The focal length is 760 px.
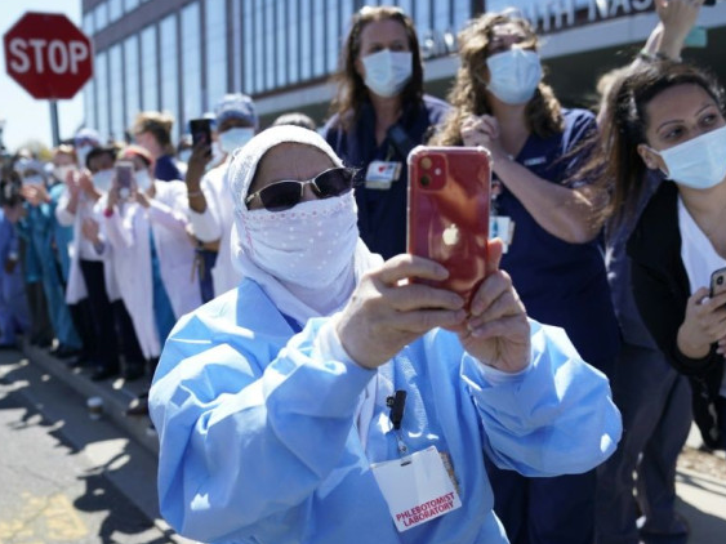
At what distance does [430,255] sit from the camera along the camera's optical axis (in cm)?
111

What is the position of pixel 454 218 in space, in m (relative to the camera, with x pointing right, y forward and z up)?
(0.14, 1.12, 0.08)

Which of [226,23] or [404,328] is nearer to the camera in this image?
[404,328]

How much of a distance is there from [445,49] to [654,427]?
22.7 m

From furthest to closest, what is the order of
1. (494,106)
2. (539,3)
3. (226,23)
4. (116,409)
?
1. (226,23)
2. (539,3)
3. (116,409)
4. (494,106)

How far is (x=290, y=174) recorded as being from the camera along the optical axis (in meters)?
1.61

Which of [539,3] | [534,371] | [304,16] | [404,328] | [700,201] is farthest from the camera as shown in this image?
[304,16]

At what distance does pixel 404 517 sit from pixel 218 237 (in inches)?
125

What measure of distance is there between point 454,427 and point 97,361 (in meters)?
6.57

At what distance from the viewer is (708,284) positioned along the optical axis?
236 centimetres

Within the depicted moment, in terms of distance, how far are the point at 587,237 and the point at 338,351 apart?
1.72 metres

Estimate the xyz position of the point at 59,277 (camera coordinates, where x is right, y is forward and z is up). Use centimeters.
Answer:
(-333, 842, -6)

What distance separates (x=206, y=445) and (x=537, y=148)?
1920mm

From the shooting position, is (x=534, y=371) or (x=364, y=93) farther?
(x=364, y=93)

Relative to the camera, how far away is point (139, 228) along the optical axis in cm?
581

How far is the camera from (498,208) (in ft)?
9.19

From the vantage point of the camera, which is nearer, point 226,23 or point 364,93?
point 364,93

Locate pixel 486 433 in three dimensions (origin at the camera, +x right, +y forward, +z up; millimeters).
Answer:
(266, 1622, -347)

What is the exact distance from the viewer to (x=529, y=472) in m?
1.64

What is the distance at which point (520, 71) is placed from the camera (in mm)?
2822

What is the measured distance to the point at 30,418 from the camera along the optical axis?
6.40m

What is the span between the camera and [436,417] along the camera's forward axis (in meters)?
1.59

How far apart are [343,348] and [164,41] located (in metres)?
55.6
